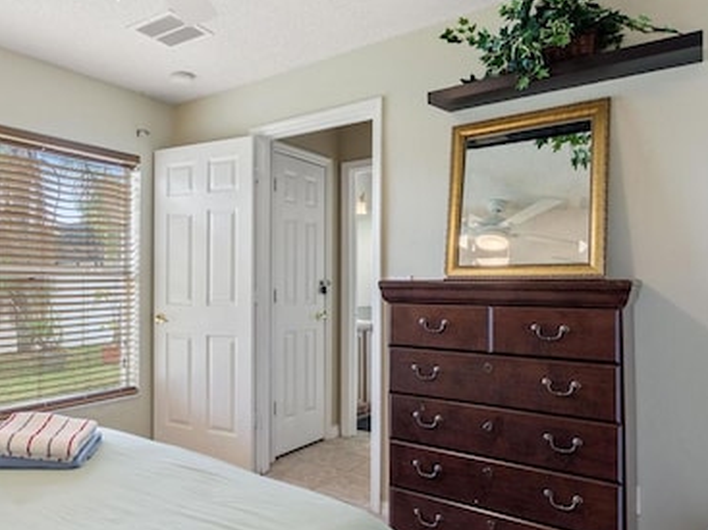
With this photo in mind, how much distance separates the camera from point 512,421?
2.18 metres

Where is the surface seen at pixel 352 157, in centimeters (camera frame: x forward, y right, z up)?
(453, -5, 88)

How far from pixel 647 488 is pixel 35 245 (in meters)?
3.22

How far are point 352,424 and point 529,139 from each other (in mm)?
2805

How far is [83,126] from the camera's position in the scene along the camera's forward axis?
3.21 m

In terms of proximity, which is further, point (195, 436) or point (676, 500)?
point (195, 436)

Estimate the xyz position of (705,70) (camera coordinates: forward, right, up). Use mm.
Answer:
(2371, 1299, 735)

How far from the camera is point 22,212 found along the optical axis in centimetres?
285

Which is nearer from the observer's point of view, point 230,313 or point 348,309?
point 230,313

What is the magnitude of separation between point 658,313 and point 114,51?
294cm

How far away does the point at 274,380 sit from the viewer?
145 inches

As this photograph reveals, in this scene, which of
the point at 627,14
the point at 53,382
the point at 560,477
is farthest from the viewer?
the point at 53,382

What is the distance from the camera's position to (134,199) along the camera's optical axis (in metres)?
3.59

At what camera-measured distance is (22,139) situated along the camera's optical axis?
2.84 meters

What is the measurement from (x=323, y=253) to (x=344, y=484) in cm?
177

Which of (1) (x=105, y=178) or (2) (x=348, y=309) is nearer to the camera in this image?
(1) (x=105, y=178)

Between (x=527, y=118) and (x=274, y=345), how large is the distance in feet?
6.82

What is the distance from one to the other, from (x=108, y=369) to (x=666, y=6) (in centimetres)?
343

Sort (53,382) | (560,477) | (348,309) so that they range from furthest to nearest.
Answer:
1. (348,309)
2. (53,382)
3. (560,477)

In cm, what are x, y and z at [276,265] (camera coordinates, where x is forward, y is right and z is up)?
(379, -56, 0)

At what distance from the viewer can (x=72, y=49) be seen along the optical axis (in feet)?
9.34

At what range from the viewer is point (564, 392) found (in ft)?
6.92

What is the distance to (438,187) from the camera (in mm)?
2880
